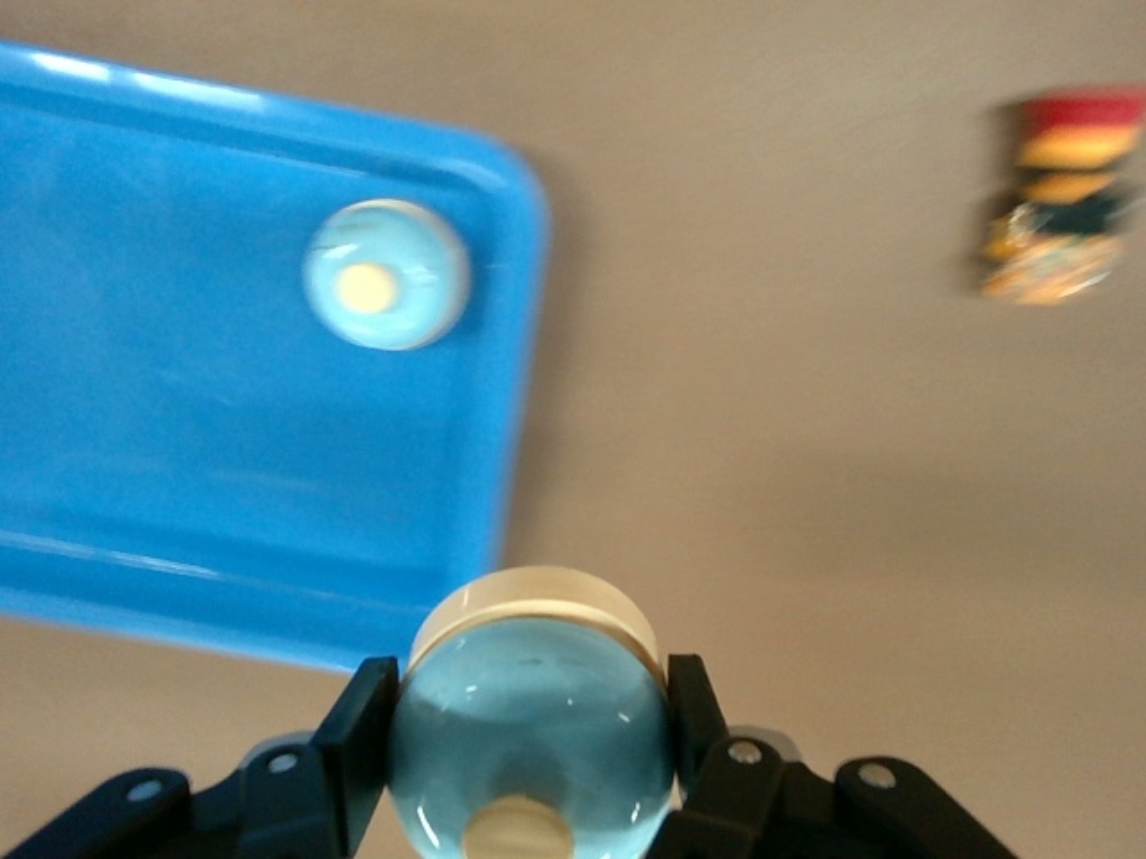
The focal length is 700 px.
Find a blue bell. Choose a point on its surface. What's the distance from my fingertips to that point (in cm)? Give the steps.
Where the fingertips would meet: pixel (531, 684), depth ≈ 16.4 cm
Blue bell: pixel (529, 731), depth ≈ 12.2 cm
Forward = object depth - fingertip depth = 12.2 - 16.4 = -4.2 cm
Right of the fingertips ≈ 0.2 cm
Down from the fingertips ≈ -0.7 cm
Distance = sqrt(forward^2 + right^2 + down^2) = sqrt((-4.2)^2 + 0.2^2 + (-0.7)^2) = 4.3 cm
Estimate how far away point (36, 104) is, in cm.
28.7
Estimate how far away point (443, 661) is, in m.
0.132
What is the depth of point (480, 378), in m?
0.305
